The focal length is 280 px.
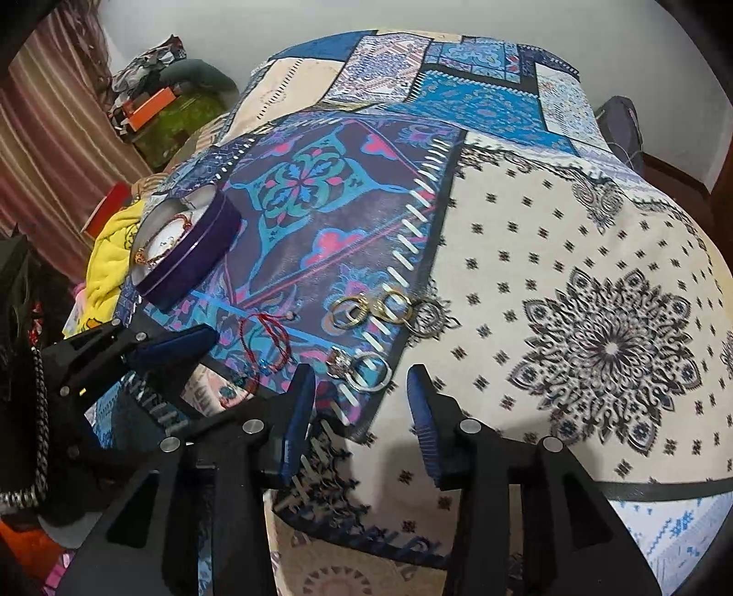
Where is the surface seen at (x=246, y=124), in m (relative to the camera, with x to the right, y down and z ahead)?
(-0.208, -0.334, 0.425)

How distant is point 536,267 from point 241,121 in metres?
0.544

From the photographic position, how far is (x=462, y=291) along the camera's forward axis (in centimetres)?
14.5

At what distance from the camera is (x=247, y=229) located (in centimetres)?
19.7

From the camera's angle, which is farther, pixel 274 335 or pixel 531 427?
pixel 274 335

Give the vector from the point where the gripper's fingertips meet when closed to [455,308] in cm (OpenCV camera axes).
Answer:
(5.1, -3.4, 1.4)

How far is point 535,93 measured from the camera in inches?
12.92

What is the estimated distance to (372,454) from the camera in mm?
110

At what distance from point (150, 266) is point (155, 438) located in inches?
4.92

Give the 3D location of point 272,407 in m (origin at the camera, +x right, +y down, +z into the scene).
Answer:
(-0.028, 0.034, 0.085)

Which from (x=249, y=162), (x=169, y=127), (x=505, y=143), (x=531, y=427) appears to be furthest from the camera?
(x=169, y=127)

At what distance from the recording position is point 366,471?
0.107 metres

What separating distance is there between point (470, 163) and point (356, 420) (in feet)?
0.555

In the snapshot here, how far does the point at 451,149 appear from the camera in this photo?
0.178 meters

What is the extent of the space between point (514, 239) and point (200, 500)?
0.185m

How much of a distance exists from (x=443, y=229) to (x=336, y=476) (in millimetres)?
141

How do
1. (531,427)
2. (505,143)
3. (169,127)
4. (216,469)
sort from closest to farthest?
(216,469)
(531,427)
(505,143)
(169,127)

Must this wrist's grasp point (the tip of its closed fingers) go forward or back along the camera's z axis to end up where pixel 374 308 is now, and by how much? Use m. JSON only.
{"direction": "forward", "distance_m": 0.024}

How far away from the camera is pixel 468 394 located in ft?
0.398

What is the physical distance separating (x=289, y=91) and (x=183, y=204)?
0.415 metres

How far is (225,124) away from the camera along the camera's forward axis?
453 mm

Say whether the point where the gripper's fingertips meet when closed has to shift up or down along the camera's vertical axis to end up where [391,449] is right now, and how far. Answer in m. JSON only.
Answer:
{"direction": "down", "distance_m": 0.027}

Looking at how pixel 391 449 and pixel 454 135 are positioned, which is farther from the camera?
pixel 454 135

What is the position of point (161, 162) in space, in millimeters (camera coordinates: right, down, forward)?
(-1213, -869, 1277)

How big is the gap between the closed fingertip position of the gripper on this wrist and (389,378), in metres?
0.014

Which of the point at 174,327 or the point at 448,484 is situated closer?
the point at 448,484

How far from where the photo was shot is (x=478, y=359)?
0.421ft
